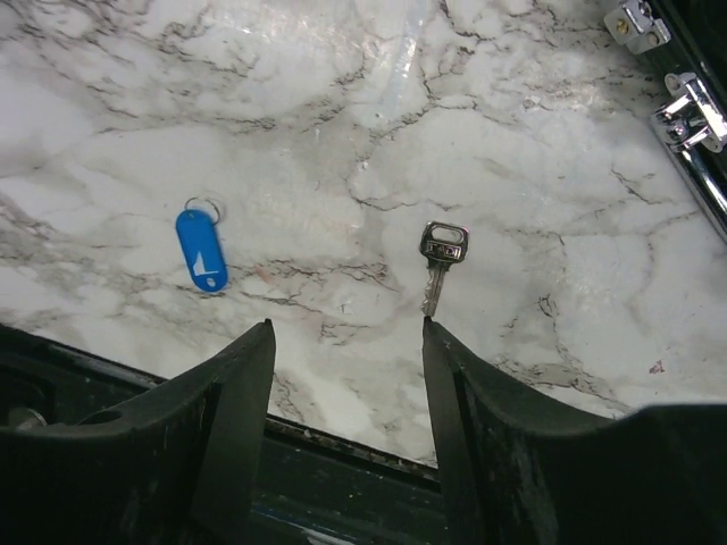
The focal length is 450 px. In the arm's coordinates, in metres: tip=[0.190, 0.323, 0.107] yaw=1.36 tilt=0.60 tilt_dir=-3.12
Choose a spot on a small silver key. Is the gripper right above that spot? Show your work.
Small silver key: pixel (445, 241)
Where the gripper would land: (383, 261)
Offset right in the picture ≈ 0.032 m
Offset up in the picture ≈ 0.012 m
Picture right, in the arm's axes = (cos(yaw), sin(yaw)) = (cos(1.36), sin(1.36)) = (0.209, 0.978)
Picture up, in the arm's axes = (-sin(yaw), cos(yaw)) = (-0.978, 0.209)
Move = offset right × picture right + offset up × picture up = 0.032 × (0.209, 0.978) + 0.012 × (-0.978, 0.209) = (-0.005, 0.034) m
Target = tip + move = (0.190, 0.323) + (-0.005, 0.034) = (0.185, 0.357) m
Length of the move = √((-0.005)² + 0.034²) = 0.034 m
Lined up (within 0.02 m)? 0.034 ≥ 0.02, so no
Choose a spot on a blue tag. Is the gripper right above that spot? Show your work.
Blue tag: pixel (195, 229)
Where the gripper would land: (383, 261)
Offset right in the picture ≈ -0.103 m
Offset up in the picture ≈ 0.017 m
Picture right, in the arm's axes = (cos(yaw), sin(yaw)) = (cos(1.36), sin(1.36)) = (0.209, 0.978)
Picture up, in the arm's axes = (-sin(yaw), cos(yaw)) = (-0.978, 0.209)
Move = offset right × picture right + offset up × picture up = -0.103 × (0.209, 0.978) + 0.017 × (-0.978, 0.209) = (-0.038, -0.097) m
Target = tip + move = (0.190, 0.323) + (-0.038, -0.097) = (0.152, 0.226) m
Length of the move = √((-0.038)² + (-0.097)²) = 0.104 m
Lined up (within 0.02 m)? 0.104 ≥ 0.02, so no
